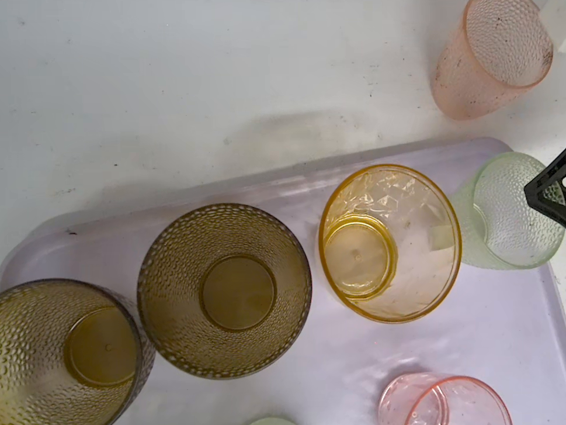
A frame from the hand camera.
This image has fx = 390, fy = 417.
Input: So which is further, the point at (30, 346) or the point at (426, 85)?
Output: point at (426, 85)
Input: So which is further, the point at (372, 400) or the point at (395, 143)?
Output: point at (395, 143)
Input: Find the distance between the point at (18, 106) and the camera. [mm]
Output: 310
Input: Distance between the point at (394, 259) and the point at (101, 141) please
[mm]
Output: 218
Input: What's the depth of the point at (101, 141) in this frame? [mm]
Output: 308
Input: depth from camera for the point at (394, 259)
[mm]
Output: 294
